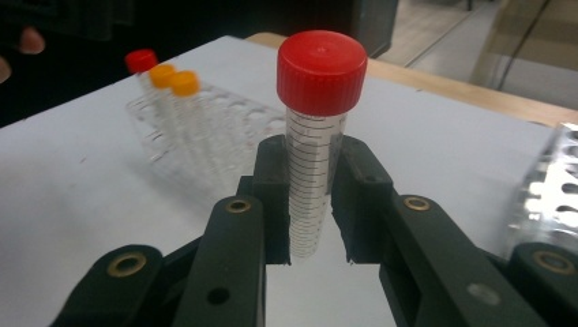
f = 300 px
Prompt: Any idea how far the red-capped tube at pixel <141, 61> is from the red screw cap at pixel <322, 76>? Roughly is fine.
Response: 22 cm

Prompt: what is distance of the red screw cap at pixel <322, 76> to the camera
Roughly is fine.
Response: 6 cm

Prompt: depth from camera for point <270, 222>
Roughly is fine.
Response: 8 cm

Prompt: Which one is closer to the lens, point <536, 81> or the red-capped tube at pixel <141, 61>, in this image?
Response: The red-capped tube at pixel <141, 61>

Prompt: Is it more than 60 cm from the camera to point <21, 221>? Yes or no?
Response: No

Prompt: Which object has the greater depth, point <539, 181> or point <421, 53>?
Response: Point <421, 53>

Prompt: Does point <124, 89> sit beyond the 90 cm mark from the camera? Yes or no?
Response: No

